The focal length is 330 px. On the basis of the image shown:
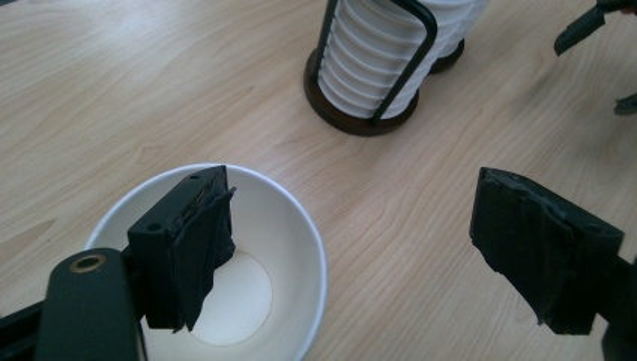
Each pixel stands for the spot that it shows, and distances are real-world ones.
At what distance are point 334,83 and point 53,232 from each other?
8.73 inches

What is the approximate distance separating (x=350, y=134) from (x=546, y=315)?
0.729 feet

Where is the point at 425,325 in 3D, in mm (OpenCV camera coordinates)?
(77, 103, 228)

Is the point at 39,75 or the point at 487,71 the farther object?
the point at 487,71

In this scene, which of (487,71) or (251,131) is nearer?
(251,131)

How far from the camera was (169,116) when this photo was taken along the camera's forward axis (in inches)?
10.23

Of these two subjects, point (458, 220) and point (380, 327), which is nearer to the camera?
point (380, 327)

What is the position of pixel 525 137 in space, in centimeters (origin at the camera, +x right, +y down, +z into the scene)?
(20.5, -4.1, 31.8)

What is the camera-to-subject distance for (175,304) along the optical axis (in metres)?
0.068

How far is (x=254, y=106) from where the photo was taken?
0.911ft

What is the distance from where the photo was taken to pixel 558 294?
0.229 feet

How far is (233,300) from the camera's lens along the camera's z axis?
8.33 inches

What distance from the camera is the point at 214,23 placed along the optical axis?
0.307 meters

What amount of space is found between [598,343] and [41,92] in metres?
0.468

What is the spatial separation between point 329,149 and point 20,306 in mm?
228

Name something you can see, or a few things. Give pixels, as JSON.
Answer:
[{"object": "black wire holder", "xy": [361, 124]}, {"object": "single white paper cup", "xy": [248, 226]}]

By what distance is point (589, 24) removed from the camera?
280mm

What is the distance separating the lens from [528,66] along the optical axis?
0.364 metres
